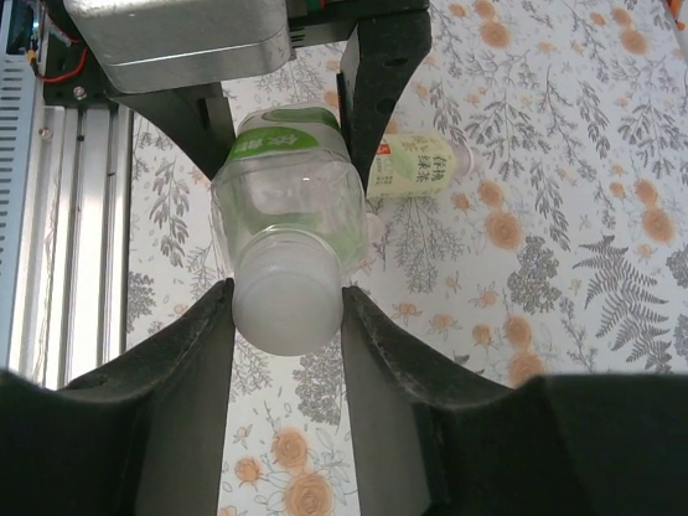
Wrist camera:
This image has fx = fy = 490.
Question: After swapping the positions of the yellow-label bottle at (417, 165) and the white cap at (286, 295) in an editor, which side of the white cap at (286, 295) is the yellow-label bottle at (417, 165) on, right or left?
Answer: left

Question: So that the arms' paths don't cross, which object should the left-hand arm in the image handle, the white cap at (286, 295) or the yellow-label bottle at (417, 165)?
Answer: the white cap

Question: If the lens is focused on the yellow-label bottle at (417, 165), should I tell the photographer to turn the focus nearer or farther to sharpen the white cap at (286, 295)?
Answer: nearer

